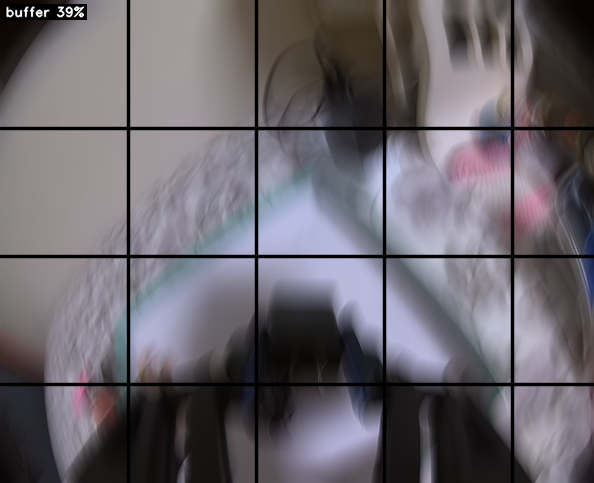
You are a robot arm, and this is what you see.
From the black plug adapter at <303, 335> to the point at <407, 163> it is 20.6 cm.
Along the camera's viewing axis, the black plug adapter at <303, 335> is 10.1 cm out.
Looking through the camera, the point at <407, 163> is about 20.7 cm away.
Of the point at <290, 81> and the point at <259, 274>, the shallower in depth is the point at <259, 274>.
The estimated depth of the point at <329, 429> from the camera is 12.3 cm.
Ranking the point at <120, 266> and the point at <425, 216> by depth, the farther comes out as the point at <120, 266>.
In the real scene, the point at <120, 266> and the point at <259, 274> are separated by 31.2 cm, point to point.
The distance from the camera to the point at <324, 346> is 9.7 cm.
